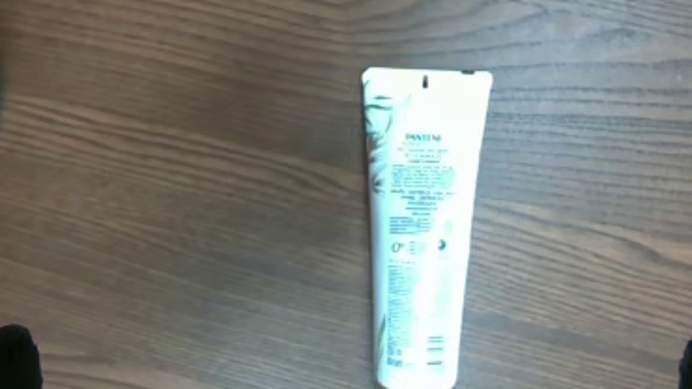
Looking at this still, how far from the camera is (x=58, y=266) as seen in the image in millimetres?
413

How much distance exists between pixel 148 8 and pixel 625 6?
0.965 ft

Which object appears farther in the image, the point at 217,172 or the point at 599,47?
the point at 217,172

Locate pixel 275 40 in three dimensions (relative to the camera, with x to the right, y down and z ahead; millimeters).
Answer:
(-44, -97, 375)

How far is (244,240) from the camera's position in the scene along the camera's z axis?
39.9cm

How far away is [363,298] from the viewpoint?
15.71 inches

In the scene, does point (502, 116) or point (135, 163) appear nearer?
point (502, 116)

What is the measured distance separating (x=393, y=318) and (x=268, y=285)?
9.1cm

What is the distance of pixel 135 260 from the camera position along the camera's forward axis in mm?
408

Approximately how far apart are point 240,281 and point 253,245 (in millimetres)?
26

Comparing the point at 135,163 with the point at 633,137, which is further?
the point at 135,163

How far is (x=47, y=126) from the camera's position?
1.302ft

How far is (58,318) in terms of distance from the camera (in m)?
0.421

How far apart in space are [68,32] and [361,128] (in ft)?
0.653

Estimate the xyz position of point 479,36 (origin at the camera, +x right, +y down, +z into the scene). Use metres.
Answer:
(0.082, -0.097, 0.364)

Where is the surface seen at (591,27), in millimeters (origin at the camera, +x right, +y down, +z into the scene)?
(149, -101, 358)

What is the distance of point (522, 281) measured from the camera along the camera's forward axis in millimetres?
388

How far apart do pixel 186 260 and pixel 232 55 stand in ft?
0.452

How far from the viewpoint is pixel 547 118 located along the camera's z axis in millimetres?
369

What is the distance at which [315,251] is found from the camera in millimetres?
396

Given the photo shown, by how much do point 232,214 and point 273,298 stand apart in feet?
0.201
